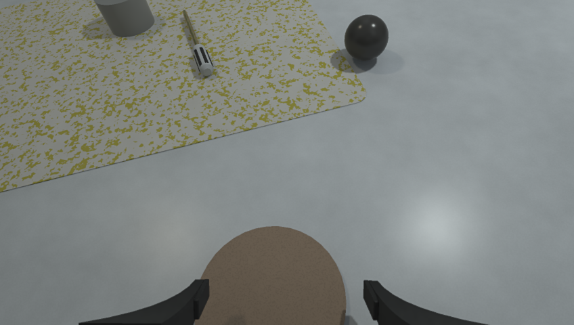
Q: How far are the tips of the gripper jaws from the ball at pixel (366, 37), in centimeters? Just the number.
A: 21.6
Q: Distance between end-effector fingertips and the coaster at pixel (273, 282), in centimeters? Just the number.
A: 2.3
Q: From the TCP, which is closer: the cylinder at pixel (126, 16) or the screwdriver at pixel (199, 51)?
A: screwdriver
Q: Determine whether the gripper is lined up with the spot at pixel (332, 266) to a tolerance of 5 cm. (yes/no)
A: Yes
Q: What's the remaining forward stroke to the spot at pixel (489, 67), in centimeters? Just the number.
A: 13.9
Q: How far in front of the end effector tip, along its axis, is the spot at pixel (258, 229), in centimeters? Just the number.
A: 4.4
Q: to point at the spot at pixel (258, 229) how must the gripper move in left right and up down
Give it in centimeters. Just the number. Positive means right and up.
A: (-1.8, +1.6)
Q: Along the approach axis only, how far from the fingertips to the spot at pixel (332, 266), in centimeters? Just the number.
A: 2.4
